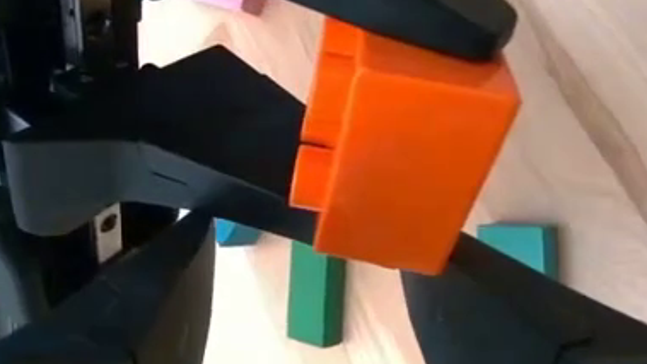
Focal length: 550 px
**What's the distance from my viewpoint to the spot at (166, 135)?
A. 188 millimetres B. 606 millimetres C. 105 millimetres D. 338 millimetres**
C

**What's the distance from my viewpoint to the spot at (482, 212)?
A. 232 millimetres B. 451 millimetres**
A

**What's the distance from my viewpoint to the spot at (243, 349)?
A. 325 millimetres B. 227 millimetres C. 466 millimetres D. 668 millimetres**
A

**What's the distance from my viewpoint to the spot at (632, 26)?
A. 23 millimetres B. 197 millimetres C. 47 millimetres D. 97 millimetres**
B

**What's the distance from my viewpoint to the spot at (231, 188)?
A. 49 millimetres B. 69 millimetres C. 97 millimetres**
C

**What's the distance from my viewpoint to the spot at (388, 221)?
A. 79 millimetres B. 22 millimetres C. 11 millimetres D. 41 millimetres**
A

